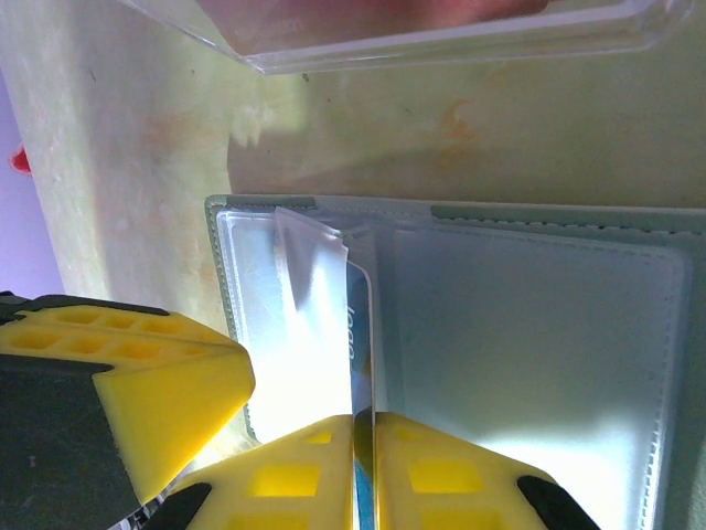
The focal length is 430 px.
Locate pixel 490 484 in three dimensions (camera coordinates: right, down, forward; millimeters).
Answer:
(20, 32, 62)

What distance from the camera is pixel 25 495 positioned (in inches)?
3.82

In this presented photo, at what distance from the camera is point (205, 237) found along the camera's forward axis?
0.19 m

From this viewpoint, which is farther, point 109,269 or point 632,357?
point 109,269

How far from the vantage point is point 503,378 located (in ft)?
0.30

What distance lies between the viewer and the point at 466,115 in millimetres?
85

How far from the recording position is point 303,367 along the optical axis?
142mm

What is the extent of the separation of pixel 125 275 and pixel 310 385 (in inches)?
8.39

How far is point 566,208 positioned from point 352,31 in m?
0.06

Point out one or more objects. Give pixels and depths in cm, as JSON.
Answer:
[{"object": "holder", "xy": [552, 331], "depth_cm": 8.2}, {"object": "blue card", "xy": [360, 326], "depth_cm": 9.3}]

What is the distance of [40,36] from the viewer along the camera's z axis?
0.980ft

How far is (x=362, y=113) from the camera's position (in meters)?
0.10

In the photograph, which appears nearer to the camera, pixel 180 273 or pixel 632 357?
pixel 632 357

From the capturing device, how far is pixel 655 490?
0.07 meters

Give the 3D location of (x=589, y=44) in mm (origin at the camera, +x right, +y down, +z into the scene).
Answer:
(37, -35, 67)

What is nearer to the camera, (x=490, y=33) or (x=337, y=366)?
(x=490, y=33)
